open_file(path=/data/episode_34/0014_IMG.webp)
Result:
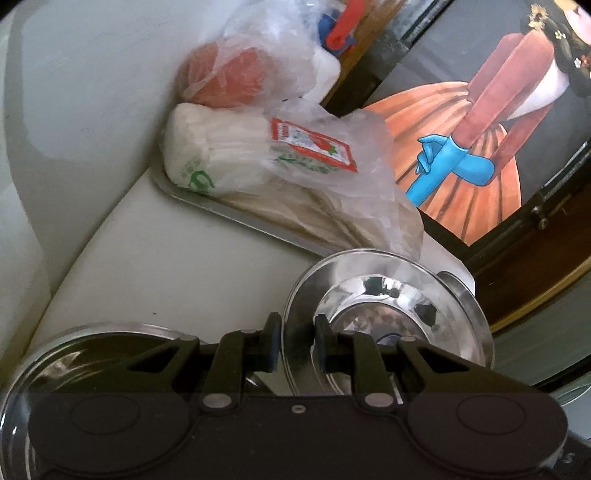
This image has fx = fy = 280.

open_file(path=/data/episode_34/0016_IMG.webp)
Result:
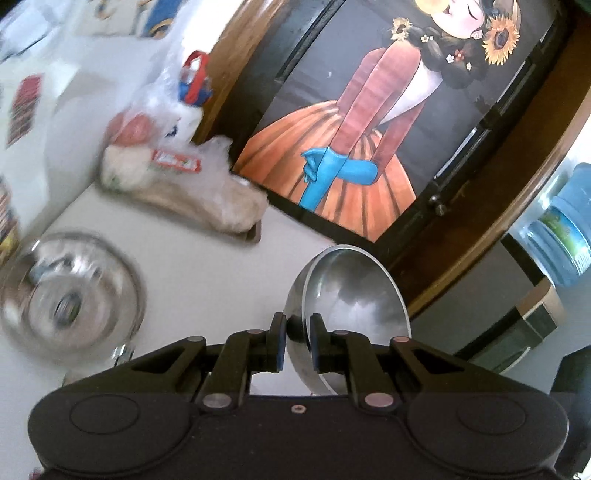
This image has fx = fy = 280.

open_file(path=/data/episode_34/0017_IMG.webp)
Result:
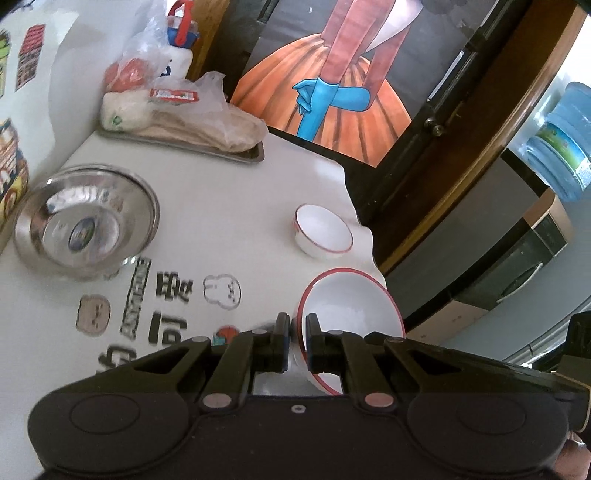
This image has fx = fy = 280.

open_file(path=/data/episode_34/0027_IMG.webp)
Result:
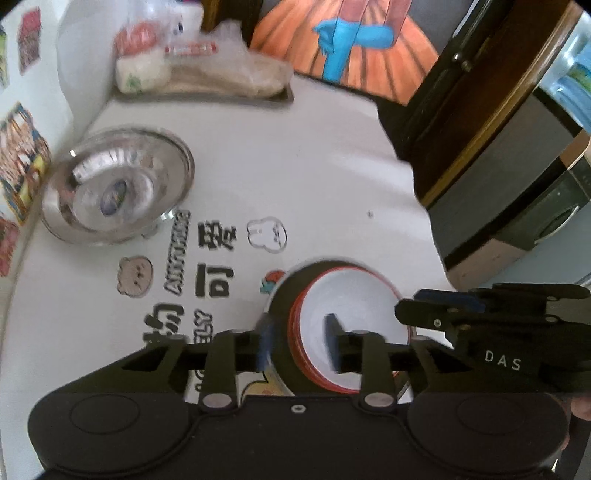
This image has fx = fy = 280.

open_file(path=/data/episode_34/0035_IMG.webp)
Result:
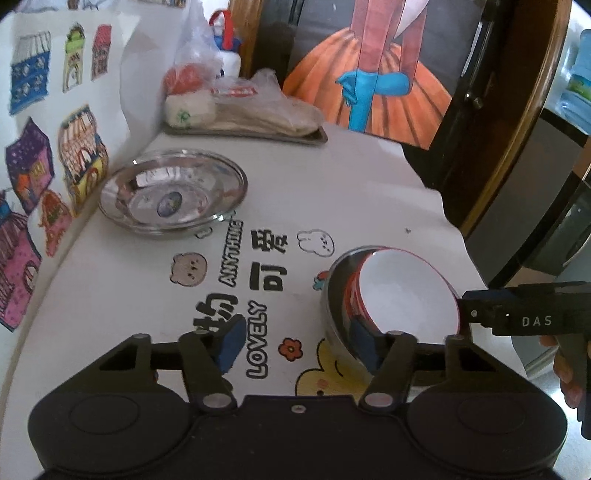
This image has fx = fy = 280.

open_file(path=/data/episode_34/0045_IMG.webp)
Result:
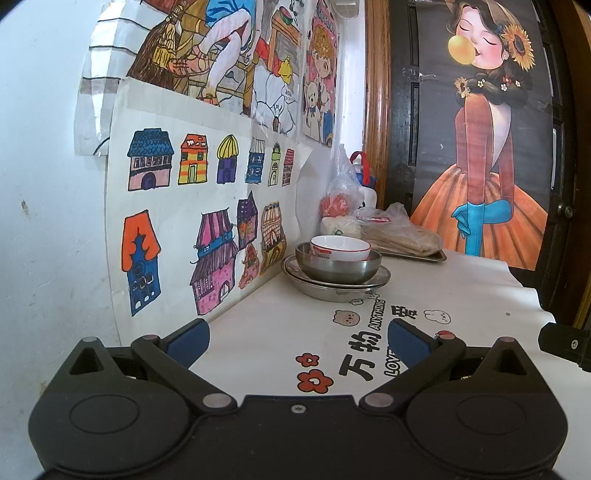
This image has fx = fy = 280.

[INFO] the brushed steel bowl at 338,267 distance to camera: 36.1 cm
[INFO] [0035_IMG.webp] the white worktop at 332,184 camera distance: 39.3 cm
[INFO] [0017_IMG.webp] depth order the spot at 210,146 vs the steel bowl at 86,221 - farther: the spot at 210,146
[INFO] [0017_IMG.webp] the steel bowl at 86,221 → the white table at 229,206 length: 19.2 cm
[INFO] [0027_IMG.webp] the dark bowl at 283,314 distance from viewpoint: 17.9 cm
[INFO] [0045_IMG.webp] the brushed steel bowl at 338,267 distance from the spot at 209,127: 23.2 cm
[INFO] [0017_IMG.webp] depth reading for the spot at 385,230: 113.9 cm
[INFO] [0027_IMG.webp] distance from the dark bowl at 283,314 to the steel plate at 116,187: 21.7 cm
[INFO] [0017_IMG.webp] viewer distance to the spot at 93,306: 19.5 cm
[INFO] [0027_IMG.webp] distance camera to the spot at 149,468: 3.4 cm
